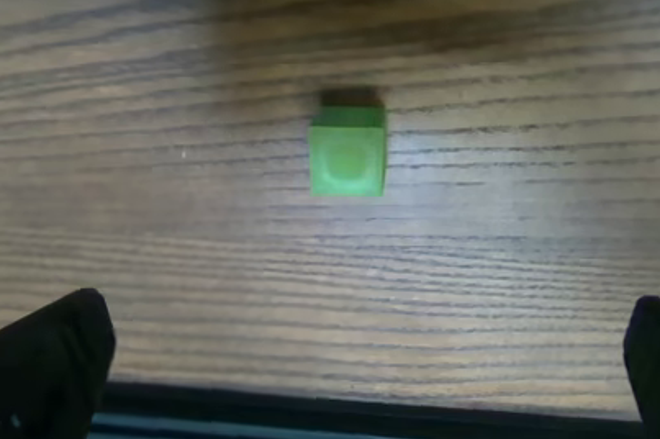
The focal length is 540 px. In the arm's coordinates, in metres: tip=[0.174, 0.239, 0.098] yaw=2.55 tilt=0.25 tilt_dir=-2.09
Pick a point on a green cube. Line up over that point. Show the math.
Green cube: at (348, 128)
Going straight down, the gripper lands at: (398, 128)
Error right in the picture ≈ -0.016 m
Error up in the picture ≈ 0.008 m
Picture right, in the arm's axes = (cos(yaw), sin(yaw)) = (cos(2.55), sin(2.55)) = (-0.830, 0.558)
Picture up, in the arm's axes = (-sin(yaw), cos(yaw)) = (-0.558, -0.830)
Move = error right × picture right + error up × picture up = -0.016 × (-0.830, 0.558) + 0.008 × (-0.558, -0.830) = (0.009, -0.016) m
Goal = tip + move = (0.174, 0.239) + (0.009, -0.016) = (0.183, 0.223) m
Distance to move = √(0.009² + (-0.016)²) = 0.018 m
Lined up before moving (within 0.02 m)? 0.018 < 0.02, so yes
